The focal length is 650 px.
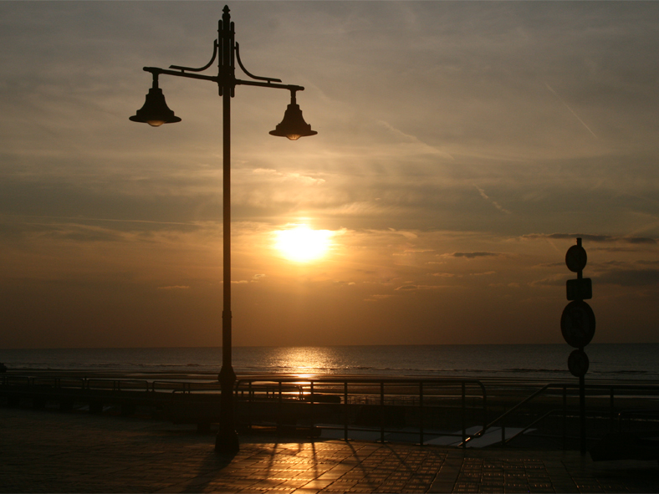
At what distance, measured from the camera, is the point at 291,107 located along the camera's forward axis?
37.3ft

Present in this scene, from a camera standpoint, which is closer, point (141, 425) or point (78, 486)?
point (78, 486)

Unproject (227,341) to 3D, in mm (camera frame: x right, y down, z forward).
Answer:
(-1684, 1567, 10823)

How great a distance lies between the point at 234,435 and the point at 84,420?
7.50m

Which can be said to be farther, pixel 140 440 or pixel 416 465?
pixel 140 440

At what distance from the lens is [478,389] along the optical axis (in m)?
44.2

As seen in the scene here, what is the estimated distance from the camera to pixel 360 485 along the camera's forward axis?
7.60m

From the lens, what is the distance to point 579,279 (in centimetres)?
1017

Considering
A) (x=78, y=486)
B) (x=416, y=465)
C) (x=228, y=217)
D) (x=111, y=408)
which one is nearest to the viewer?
(x=78, y=486)

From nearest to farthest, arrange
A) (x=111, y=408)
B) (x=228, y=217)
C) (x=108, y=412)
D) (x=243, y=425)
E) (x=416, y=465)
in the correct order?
(x=416, y=465) → (x=228, y=217) → (x=243, y=425) → (x=108, y=412) → (x=111, y=408)

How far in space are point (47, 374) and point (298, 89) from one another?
2594 inches

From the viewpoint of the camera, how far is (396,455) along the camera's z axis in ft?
32.2

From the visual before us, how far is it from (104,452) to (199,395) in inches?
156

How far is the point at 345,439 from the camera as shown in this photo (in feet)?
38.7

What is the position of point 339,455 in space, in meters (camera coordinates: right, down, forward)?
(0.16, 3.16, 9.82)

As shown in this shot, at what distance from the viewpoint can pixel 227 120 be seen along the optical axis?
11082 mm

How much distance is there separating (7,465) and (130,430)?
4.78 metres

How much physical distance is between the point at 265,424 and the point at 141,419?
4442 mm

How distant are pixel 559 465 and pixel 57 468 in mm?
6865

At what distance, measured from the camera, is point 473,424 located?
1041 inches

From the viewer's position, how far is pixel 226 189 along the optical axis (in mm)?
10855

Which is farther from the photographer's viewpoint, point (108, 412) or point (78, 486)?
point (108, 412)

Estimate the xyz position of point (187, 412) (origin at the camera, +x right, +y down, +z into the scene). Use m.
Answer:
(-2.87, 3.36, 13.26)
